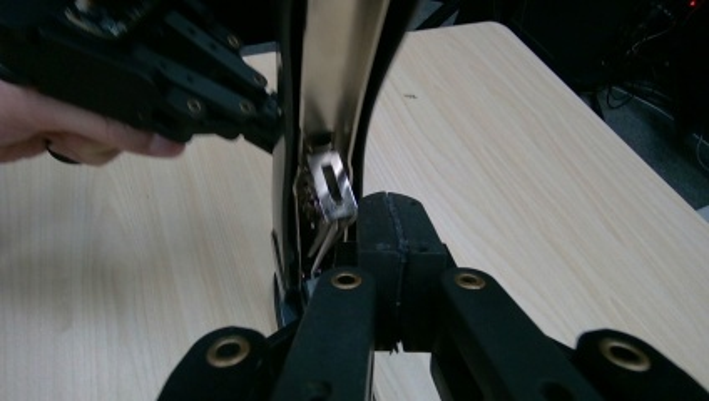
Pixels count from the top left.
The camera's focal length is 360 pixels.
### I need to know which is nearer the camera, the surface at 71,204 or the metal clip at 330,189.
The metal clip at 330,189

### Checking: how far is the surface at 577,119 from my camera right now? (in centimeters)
About 43.0 cm

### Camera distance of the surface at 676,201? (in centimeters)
About 38.1 cm

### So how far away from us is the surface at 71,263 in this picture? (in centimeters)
About 25.9 cm

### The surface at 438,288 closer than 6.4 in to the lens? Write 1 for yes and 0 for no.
1

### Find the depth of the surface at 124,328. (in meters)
About 0.242 m

